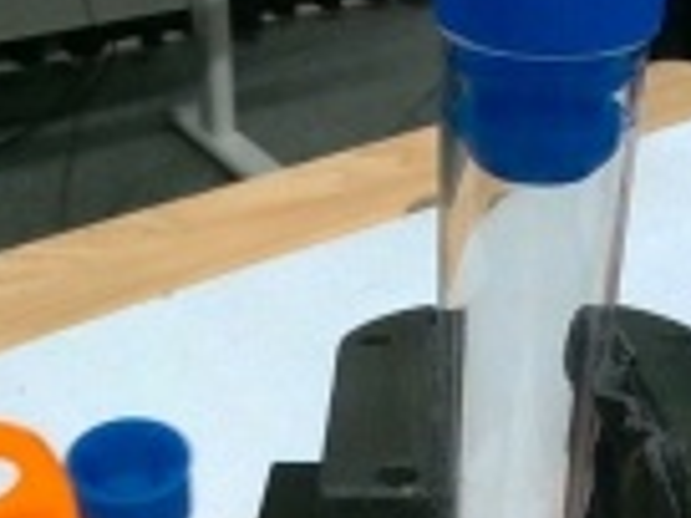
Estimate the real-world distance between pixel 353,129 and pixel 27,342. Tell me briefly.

Just about 1660 millimeters.

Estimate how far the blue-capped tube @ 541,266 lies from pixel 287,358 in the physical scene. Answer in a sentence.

I'd say 304 millimeters.

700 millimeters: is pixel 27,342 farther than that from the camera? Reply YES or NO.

NO

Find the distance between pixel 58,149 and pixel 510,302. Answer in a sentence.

The distance is about 1941 millimeters.

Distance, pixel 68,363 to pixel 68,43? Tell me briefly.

Roughly 1975 millimeters.

